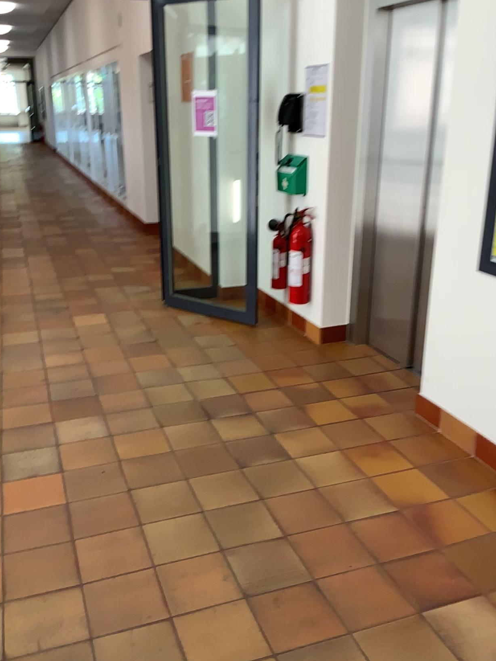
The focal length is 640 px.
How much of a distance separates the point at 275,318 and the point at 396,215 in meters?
1.23

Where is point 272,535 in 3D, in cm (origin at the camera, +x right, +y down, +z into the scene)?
(9, 77, 244)

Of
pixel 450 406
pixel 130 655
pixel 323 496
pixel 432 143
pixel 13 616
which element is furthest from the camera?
pixel 432 143

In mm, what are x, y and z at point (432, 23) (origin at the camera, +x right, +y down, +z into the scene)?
(1012, -1687, 3480)

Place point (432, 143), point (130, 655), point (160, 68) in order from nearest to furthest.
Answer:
point (130, 655) → point (432, 143) → point (160, 68)

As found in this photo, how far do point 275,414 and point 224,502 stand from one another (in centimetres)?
81

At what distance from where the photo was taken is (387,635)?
200 centimetres

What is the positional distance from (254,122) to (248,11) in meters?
0.69

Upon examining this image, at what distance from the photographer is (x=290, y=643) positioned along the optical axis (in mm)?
1959

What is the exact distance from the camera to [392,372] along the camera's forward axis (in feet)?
12.9

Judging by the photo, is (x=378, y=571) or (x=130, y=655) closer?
(x=130, y=655)

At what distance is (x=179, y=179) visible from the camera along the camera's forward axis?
15.9 ft

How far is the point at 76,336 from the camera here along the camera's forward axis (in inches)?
172

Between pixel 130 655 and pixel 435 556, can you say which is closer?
pixel 130 655

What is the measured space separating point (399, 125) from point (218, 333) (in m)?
1.80

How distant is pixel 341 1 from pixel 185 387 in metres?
2.43

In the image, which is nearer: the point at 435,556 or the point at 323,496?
the point at 435,556

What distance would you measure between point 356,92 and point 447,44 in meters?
0.65

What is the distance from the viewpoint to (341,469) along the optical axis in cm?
288

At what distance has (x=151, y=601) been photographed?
2113mm

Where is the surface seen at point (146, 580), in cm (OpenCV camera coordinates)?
(-35, 85, 220)

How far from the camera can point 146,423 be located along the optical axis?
3.25 metres

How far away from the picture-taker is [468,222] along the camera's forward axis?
2.96 metres
